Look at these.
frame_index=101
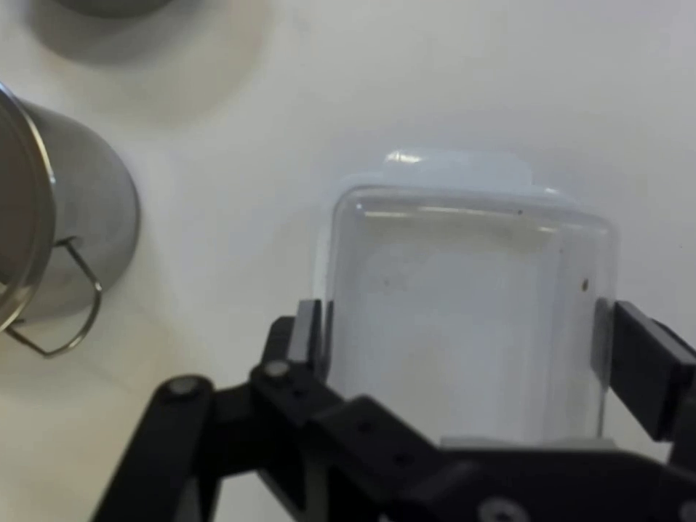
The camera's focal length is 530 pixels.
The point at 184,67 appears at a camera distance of 9.6 inches.
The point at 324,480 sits 3.8 inches from the camera.
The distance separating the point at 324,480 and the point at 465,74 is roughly 7.4 inches.
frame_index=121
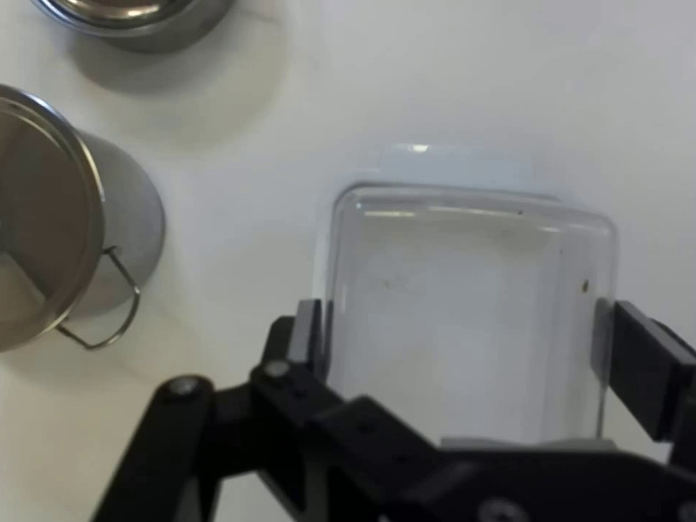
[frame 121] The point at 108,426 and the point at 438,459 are 9.5 inches apart.
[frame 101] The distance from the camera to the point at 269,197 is 9.4 inches.
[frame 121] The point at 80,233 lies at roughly 8.0 inches from the camera.
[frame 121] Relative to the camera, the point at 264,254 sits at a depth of 10.7 inches.
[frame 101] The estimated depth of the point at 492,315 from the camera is 7.0 inches.
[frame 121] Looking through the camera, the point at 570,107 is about 10.2 inches away.
